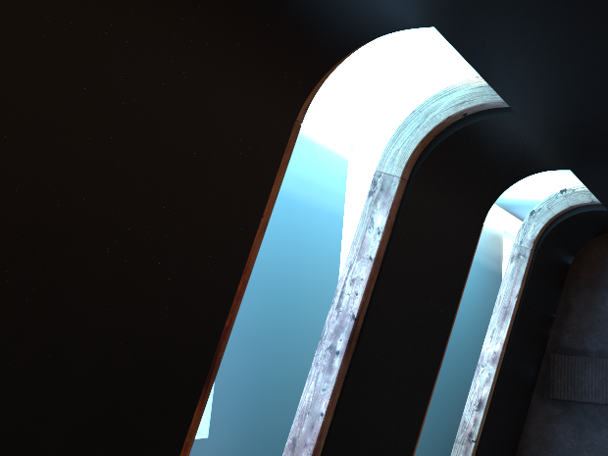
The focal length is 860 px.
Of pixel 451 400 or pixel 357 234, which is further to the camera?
pixel 451 400

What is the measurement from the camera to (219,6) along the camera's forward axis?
3107 mm

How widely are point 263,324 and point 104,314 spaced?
115 inches

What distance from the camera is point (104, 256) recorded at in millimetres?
3109

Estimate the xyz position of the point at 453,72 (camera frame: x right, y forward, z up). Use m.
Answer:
(1.05, 5.91, 1.08)

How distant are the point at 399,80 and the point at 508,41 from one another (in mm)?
2522

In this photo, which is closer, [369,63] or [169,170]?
[169,170]

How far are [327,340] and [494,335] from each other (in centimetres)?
331

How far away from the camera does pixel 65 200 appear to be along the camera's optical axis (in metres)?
2.86

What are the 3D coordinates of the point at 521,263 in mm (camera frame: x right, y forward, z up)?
(2005, 8020, -323)

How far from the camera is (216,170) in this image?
11.5ft

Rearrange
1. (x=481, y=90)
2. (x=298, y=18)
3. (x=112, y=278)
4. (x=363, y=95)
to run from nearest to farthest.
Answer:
(x=112, y=278), (x=298, y=18), (x=481, y=90), (x=363, y=95)

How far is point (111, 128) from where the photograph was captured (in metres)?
2.93

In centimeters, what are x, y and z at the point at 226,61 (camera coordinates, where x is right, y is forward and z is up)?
(-31, 332, 65)

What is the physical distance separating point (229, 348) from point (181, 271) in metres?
2.28

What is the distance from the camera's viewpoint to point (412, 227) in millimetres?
5392

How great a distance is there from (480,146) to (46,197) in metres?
3.35

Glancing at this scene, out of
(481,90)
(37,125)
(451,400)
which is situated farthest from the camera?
(451,400)

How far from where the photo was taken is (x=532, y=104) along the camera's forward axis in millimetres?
4676

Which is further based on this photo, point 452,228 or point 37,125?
point 452,228

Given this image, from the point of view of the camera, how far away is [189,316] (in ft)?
12.0

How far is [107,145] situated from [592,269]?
7439mm

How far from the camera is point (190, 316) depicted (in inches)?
144
